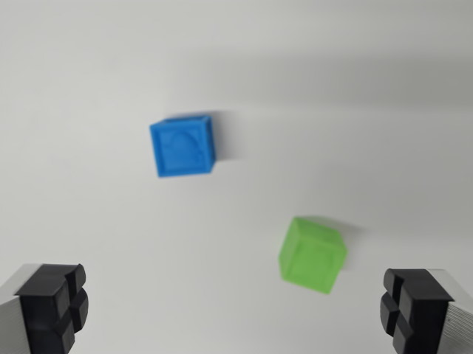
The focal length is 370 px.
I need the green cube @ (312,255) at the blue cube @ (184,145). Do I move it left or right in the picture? left
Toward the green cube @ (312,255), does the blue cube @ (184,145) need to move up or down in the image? down
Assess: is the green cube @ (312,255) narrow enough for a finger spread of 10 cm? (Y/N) Y
